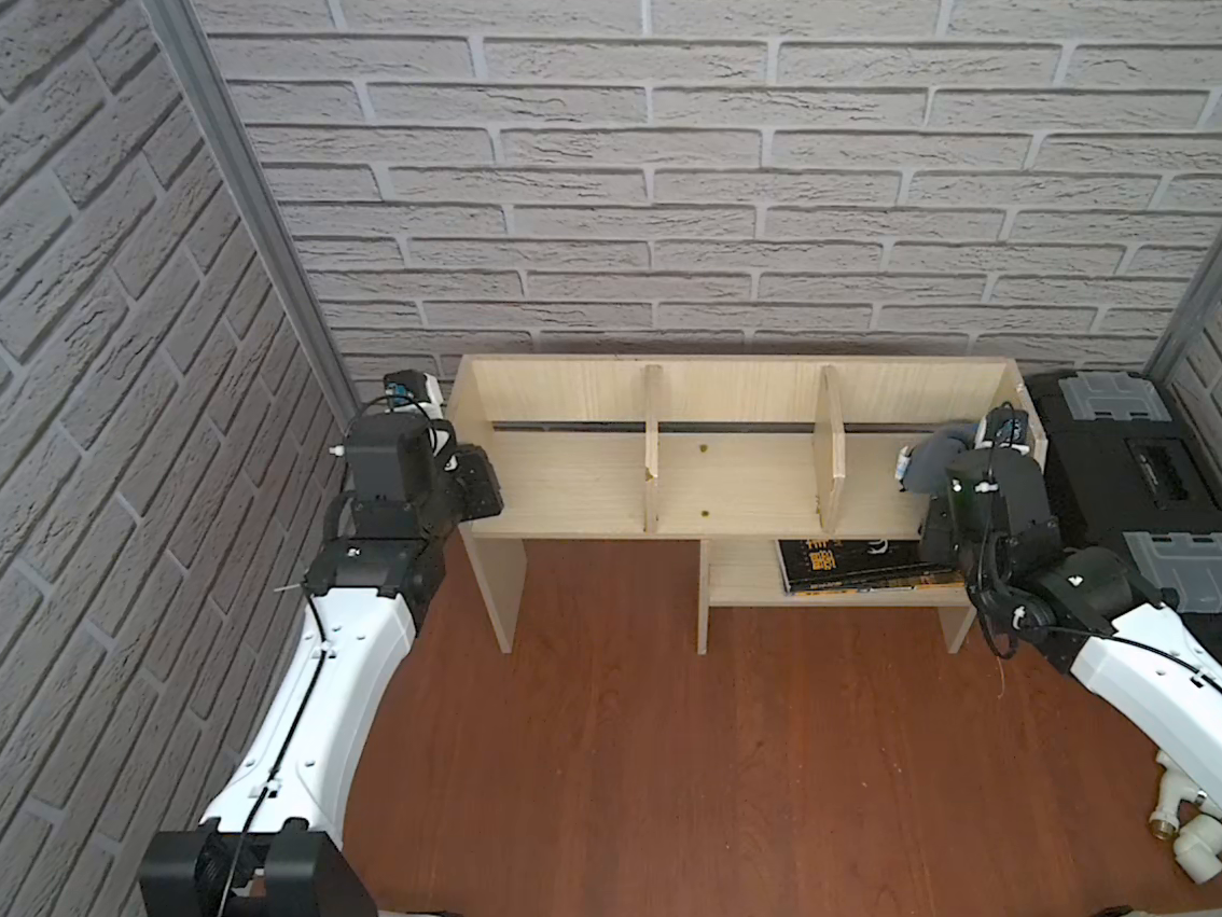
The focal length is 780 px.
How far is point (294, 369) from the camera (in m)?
1.060
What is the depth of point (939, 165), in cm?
92.0
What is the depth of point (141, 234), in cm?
76.2
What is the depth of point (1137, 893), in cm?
82.9
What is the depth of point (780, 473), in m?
0.864
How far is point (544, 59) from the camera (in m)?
0.832
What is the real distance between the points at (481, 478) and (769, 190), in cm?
51.4
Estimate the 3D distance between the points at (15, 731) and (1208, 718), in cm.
87.1
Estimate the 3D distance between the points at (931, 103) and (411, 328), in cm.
73.2
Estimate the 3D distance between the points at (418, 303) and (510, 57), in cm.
35.7
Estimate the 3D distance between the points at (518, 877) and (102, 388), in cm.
62.4
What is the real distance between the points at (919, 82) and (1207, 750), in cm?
72.7
